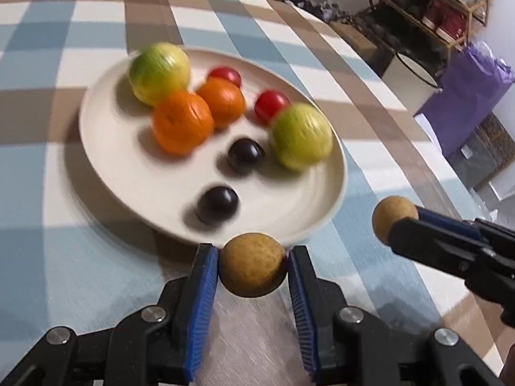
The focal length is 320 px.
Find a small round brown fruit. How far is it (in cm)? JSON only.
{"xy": [254, 272], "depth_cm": 11.7}
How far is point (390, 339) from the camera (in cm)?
6.9
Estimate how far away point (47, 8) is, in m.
0.291
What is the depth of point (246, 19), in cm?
43.5
